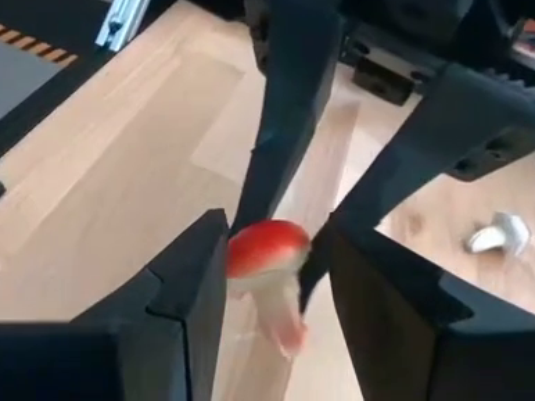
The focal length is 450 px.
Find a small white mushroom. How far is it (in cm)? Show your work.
Pixel: (505, 235)
Endpoints: (496, 249), (499, 213)
Size in the image = √((499 − 496)² + (249 − 213)²) = 36 px
Actual size ≈ 2.3 cm
Distance = focal length × actual size / size in the image = 450 × 2.3 / 36 = 28.8 cm
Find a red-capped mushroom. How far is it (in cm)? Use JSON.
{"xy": [268, 249], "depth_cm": 11.2}
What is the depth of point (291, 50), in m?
0.125
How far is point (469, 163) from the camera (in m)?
0.133
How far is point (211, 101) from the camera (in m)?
0.321
